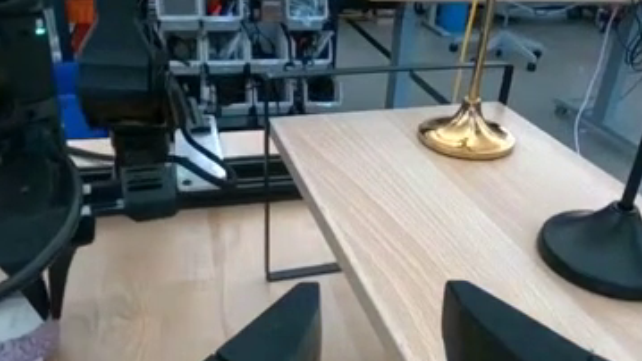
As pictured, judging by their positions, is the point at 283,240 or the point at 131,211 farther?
the point at 283,240

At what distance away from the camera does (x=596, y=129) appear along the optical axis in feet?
9.575

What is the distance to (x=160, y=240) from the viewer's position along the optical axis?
0.536 m

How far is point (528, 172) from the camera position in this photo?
36.8 centimetres

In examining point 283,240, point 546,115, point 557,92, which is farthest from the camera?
point 557,92

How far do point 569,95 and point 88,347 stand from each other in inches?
135.14

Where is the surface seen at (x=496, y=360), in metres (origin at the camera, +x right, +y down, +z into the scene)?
(0.024, 0.025, 0.078)

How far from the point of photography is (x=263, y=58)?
7.316 feet

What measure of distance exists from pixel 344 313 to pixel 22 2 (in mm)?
308

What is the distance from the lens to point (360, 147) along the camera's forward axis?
1.282 ft

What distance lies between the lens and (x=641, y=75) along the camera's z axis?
3106 mm

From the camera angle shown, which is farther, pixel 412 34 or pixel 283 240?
pixel 412 34

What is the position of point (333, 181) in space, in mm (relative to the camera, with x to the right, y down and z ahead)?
(8, 1, 346)

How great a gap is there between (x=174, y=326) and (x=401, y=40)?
2231 millimetres

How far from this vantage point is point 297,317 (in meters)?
0.085

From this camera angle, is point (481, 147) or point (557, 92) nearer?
point (481, 147)

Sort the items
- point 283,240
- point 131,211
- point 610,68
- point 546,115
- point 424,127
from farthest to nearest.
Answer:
point 546,115, point 610,68, point 283,240, point 424,127, point 131,211

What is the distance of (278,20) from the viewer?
7.152 feet

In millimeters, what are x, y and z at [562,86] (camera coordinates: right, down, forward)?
(1463, -566, 3496)

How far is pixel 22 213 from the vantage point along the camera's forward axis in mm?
308

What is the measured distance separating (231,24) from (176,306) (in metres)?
1.765

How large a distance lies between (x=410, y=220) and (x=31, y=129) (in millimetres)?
214

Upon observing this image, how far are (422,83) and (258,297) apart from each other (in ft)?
8.717
